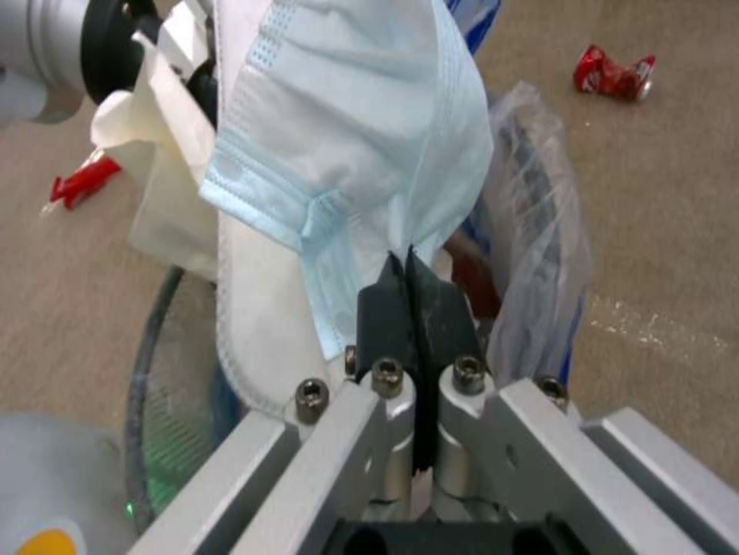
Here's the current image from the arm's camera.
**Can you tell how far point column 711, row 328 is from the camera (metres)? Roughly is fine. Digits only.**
0.47

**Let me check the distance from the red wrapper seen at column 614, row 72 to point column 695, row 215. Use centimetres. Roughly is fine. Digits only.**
23

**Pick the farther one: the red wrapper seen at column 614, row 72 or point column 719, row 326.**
red wrapper seen at column 614, row 72

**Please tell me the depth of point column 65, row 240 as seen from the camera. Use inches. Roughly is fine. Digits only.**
35

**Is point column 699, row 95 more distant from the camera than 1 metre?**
no

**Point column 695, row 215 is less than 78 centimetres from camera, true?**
yes

